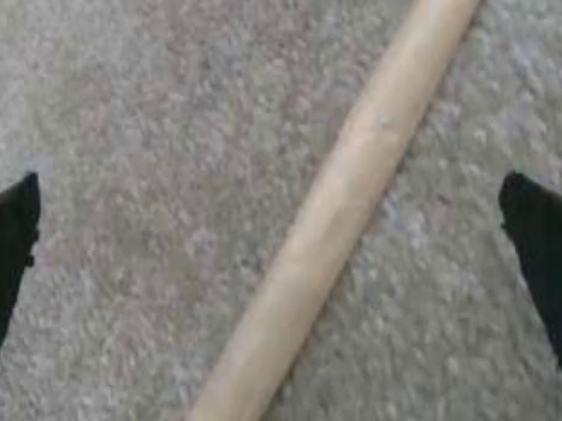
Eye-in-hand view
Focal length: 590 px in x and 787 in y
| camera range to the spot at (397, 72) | 15.6 cm. |
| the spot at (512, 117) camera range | 15.2 cm. |
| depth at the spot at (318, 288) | 14.8 cm. |
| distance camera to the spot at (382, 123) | 15.3 cm. |
